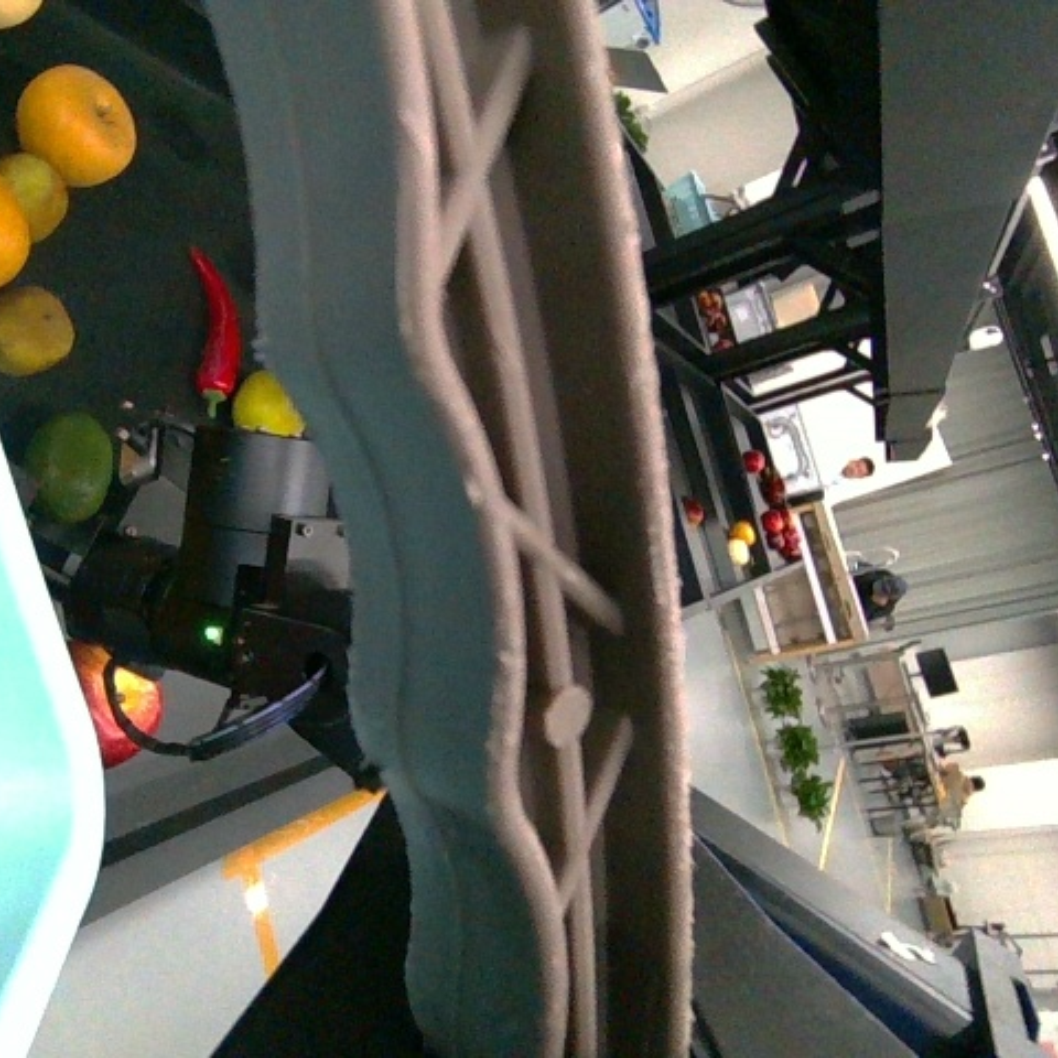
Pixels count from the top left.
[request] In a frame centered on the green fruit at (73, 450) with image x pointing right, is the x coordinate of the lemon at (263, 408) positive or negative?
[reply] Positive.
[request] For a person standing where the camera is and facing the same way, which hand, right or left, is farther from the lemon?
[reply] Right.
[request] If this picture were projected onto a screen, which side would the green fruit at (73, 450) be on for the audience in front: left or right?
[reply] Left.
